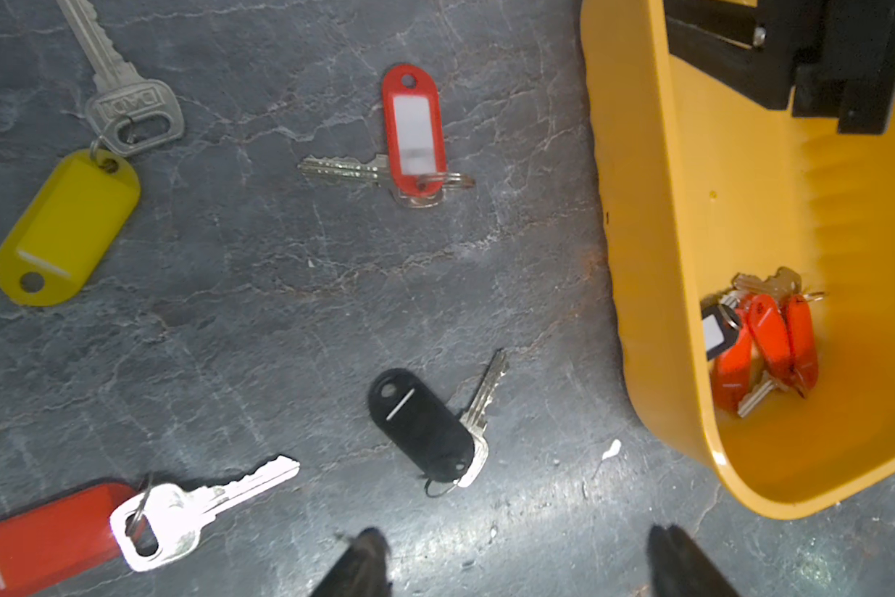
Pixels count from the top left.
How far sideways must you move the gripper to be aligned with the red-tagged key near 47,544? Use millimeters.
Left by 141 millimetres
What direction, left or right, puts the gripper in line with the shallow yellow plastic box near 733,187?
Right
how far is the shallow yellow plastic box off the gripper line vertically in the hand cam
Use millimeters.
Up by 9 millimetres
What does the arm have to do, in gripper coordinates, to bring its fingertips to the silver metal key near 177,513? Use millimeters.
Left by 111 millimetres, down by 49 millimetres and forward by 46 millimetres
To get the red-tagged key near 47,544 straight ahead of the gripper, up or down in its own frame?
Down
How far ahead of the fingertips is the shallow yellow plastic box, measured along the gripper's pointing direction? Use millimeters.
About 188 millimetres
